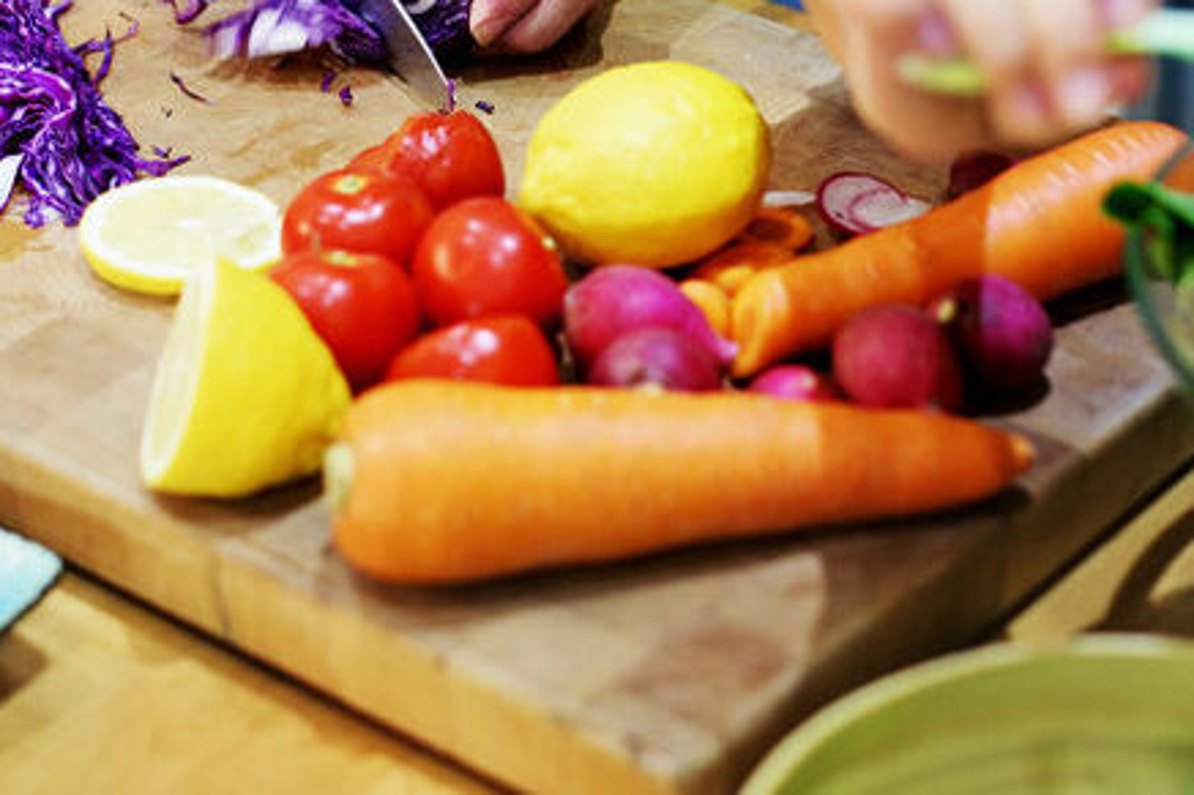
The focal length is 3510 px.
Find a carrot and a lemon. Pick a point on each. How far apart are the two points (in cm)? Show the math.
Carrot: at (624, 473), depth ≈ 91.9 cm
Lemon: at (646, 165), depth ≈ 102.1 cm
Offset across the image ≈ 7.9 cm
Depth offset = 102.1 − 91.9 = 10.2 cm
Total distance = √(offset across the image² + depth offset²) = √(7.9² + 10.2²) = 12.9 cm
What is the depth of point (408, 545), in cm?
91.2
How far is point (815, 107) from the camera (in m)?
1.145
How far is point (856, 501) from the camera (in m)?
0.932
